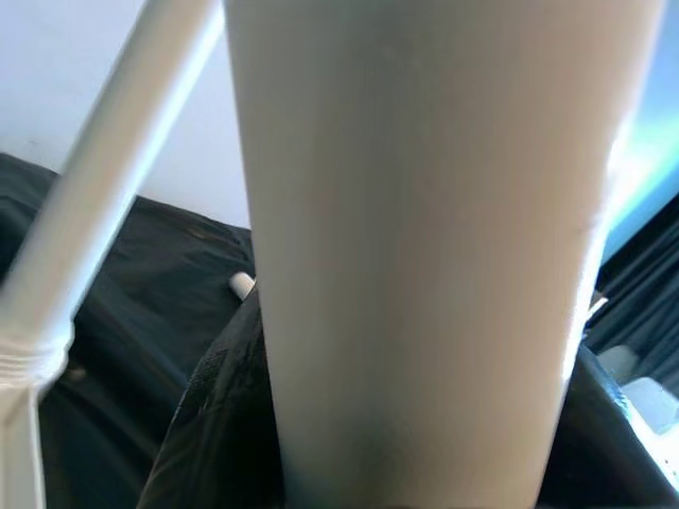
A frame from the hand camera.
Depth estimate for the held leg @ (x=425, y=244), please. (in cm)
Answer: Seen from the camera, the held leg @ (x=425, y=244) lies at a depth of 5.0 cm.
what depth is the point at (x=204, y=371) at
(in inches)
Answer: From the lens, the point at (x=204, y=371) is about 2.5 in away.
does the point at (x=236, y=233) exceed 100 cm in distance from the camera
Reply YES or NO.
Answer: NO.
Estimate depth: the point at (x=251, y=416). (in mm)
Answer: The estimated depth of the point at (x=251, y=416) from the camera is 59 mm.
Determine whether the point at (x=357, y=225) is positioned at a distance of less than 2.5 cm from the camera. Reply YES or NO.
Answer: NO.
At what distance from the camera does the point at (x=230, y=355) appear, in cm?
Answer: Looking through the camera, the point at (x=230, y=355) is about 6.4 cm away.
